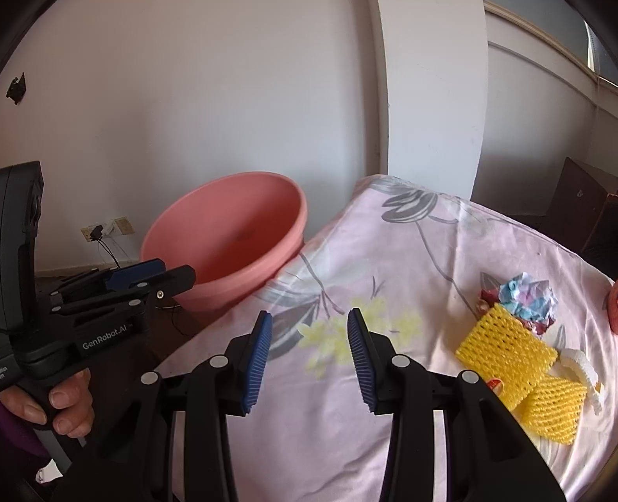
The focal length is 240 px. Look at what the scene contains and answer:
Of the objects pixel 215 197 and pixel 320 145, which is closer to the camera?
pixel 215 197

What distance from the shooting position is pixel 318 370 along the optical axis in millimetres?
168

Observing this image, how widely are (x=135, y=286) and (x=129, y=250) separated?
1102 mm

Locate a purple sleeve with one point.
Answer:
(7, 434)

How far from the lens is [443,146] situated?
0.490 m

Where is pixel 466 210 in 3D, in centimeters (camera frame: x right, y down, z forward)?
(20.7, -5.4, 26.3)

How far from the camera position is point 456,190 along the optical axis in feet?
1.881

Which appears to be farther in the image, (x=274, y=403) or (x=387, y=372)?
(x=274, y=403)

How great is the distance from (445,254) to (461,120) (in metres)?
0.440

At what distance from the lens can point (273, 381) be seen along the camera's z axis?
16.4 cm

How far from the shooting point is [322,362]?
0.566 feet

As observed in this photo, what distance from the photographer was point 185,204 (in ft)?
1.095

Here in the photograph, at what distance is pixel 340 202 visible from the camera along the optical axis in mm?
757

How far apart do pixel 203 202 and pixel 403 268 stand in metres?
0.307

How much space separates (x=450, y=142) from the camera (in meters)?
0.480

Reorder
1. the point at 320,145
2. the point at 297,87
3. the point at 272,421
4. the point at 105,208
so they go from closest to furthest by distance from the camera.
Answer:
the point at 272,421, the point at 297,87, the point at 320,145, the point at 105,208

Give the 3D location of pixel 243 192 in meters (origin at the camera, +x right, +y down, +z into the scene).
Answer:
(-0.104, -0.092, 0.365)

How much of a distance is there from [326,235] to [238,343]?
0.186 metres
